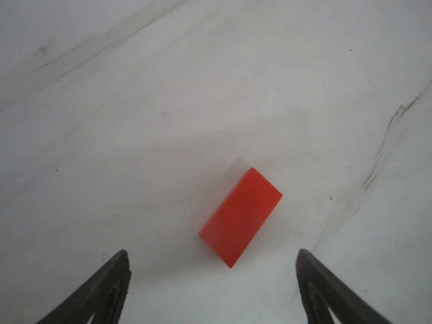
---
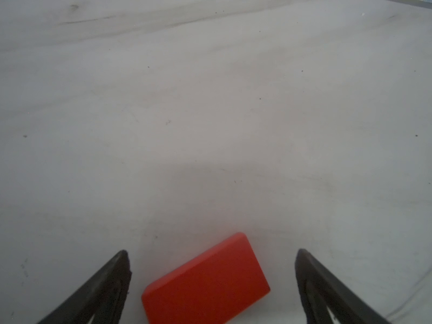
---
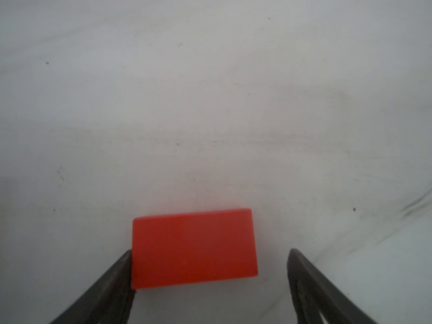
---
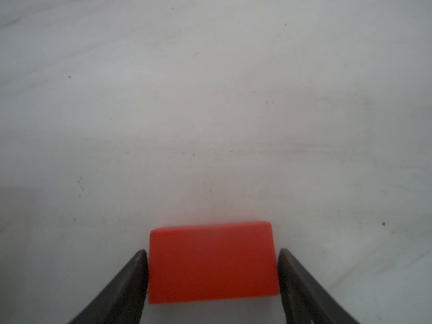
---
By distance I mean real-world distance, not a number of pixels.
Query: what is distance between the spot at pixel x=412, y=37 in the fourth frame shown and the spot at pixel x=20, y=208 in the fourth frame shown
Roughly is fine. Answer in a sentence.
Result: Going straight from the spot at pixel x=412, y=37 in the fourth frame shown to the spot at pixel x=20, y=208 in the fourth frame shown covers 0.29 m.
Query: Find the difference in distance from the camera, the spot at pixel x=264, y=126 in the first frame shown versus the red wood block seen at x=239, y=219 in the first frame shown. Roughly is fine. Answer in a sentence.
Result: Seen from the camera, the spot at pixel x=264, y=126 in the first frame shown lies further off than the red wood block seen at x=239, y=219 in the first frame shown by about 0.03 m.
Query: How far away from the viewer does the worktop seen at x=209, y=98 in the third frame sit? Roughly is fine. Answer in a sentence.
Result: Along the camera's viewing axis, the worktop seen at x=209, y=98 in the third frame is 0.12 m out.
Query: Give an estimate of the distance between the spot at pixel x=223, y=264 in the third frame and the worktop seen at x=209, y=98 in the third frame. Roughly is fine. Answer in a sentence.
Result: Measured point to point, the spot at pixel x=223, y=264 in the third frame and the worktop seen at x=209, y=98 in the third frame are 0.09 m apart.
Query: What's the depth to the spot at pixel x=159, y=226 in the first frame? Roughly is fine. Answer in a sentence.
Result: Relative to the camera, the spot at pixel x=159, y=226 in the first frame sits at a depth of 0.14 m.
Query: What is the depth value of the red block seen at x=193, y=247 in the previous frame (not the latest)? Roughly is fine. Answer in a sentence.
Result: The image puts the red block seen at x=193, y=247 in the previous frame (not the latest) at a depth of 0.09 m.
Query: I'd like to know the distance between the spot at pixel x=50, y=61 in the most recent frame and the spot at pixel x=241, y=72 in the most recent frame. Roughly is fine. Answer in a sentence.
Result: The spot at pixel x=50, y=61 in the most recent frame and the spot at pixel x=241, y=72 in the most recent frame are 0.14 m apart.
